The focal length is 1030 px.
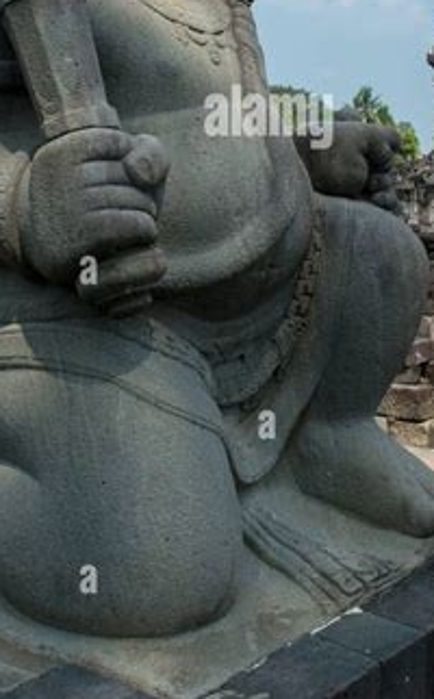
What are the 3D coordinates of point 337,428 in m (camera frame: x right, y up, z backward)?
(0.35, -0.22, -3.05)

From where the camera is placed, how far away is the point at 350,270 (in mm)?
2880

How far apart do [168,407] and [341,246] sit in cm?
73

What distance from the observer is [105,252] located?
2.31m

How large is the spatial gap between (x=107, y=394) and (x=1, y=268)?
1.46 feet

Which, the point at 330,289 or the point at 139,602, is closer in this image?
the point at 139,602

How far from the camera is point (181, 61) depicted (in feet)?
8.52

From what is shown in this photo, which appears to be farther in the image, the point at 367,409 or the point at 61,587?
the point at 367,409

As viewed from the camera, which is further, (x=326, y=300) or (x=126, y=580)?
(x=326, y=300)

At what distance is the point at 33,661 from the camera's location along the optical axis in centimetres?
252

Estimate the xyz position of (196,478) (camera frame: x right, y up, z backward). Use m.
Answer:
(-0.05, -0.29, -2.49)

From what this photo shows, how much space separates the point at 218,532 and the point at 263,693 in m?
0.35

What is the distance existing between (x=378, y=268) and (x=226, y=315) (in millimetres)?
468

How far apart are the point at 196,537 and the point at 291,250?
30.5 inches

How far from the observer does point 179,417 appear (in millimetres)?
2516

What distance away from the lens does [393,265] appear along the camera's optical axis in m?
2.89

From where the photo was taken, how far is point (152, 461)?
245 cm

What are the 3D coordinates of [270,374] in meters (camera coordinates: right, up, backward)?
(0.15, -0.07, -2.92)

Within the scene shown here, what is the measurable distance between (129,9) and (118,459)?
3.67 ft

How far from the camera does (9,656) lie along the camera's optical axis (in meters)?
2.55

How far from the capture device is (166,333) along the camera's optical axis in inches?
103
